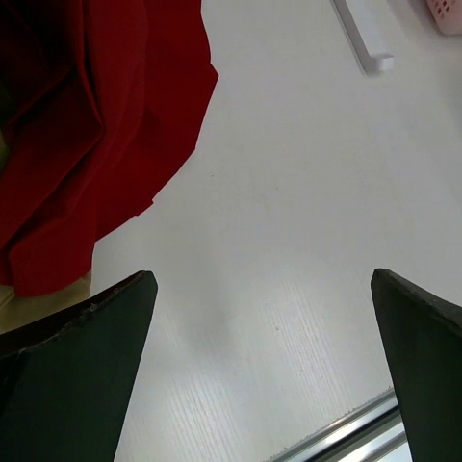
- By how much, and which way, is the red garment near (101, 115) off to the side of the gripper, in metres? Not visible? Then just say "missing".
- Close to 0.09 m left.
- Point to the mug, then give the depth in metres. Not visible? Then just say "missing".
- missing
